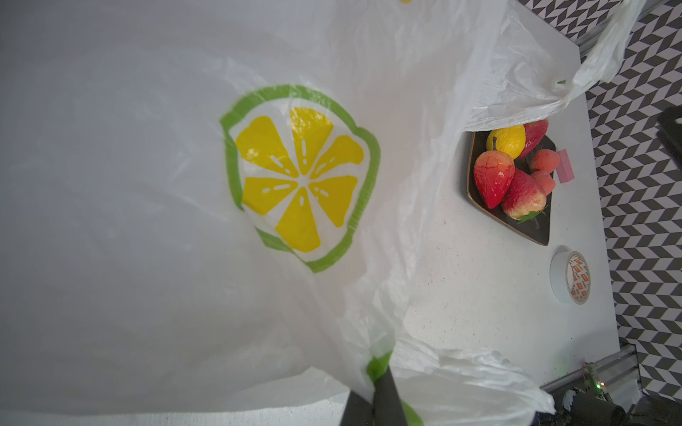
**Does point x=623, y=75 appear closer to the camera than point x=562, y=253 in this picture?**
No

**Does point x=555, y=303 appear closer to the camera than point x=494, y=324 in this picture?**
No

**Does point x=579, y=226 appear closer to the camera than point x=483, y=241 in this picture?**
No

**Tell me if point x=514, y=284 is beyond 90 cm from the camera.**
No

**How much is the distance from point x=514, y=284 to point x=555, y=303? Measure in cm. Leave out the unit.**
11.5

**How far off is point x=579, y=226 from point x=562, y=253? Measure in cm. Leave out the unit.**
12.9

